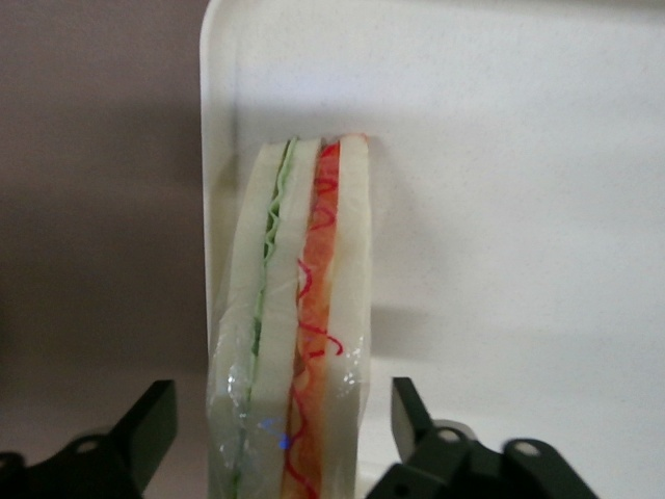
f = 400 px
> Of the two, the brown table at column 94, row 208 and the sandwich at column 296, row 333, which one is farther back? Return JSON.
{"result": "brown table"}
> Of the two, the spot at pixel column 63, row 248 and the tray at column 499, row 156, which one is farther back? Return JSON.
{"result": "spot at pixel column 63, row 248"}
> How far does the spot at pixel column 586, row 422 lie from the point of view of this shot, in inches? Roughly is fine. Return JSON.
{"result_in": 8}
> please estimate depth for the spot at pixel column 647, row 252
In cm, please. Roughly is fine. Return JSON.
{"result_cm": 17}
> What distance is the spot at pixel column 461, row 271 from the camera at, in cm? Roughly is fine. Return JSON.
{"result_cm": 19}
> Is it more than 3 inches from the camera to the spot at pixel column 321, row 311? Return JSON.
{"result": true}
